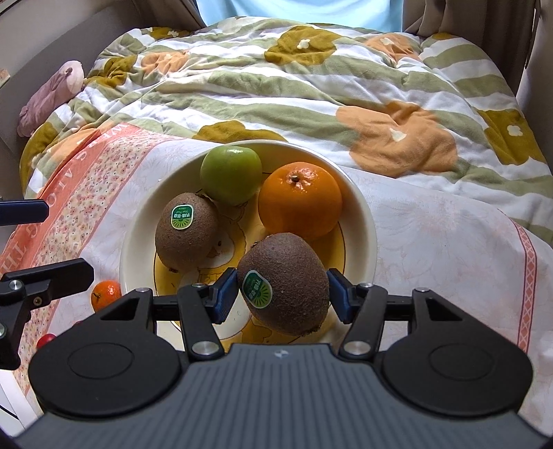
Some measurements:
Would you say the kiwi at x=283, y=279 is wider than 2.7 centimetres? Yes
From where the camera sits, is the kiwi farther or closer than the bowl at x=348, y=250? Closer
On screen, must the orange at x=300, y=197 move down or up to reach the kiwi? Down
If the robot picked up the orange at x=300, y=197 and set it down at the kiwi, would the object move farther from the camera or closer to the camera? Closer
